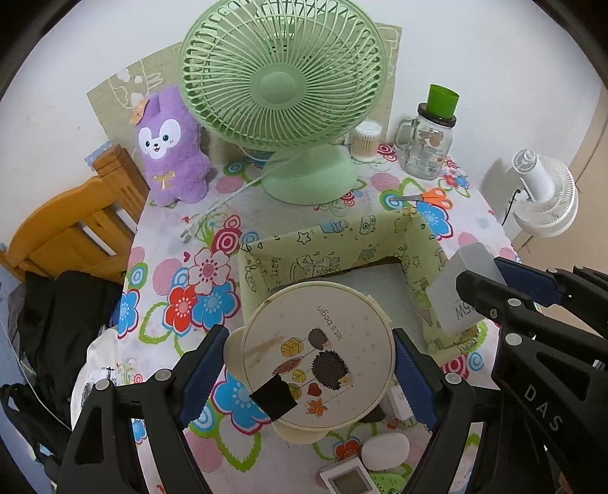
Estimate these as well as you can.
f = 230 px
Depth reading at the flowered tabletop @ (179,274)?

Around 320 mm.

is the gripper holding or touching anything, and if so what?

it's gripping a round cream thing with hedgehogs and leaves printed on it.

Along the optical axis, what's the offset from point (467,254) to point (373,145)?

Looks like 267 mm.

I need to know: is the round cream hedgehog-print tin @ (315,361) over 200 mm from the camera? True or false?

False.

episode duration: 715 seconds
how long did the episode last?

715 seconds

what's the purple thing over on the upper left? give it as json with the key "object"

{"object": "purple plush toy"}

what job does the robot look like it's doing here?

moving a round item at a fabric bin

